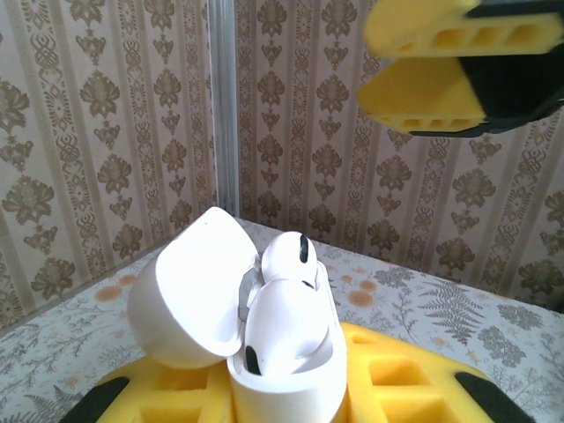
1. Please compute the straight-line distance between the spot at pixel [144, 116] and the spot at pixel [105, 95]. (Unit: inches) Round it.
It comes to 3 inches.
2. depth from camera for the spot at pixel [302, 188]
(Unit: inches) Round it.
Roughly 31 inches from the viewpoint.
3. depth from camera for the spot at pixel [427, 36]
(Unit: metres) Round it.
It's roughly 0.11 metres from the lens.
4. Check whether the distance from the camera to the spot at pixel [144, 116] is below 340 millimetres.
no
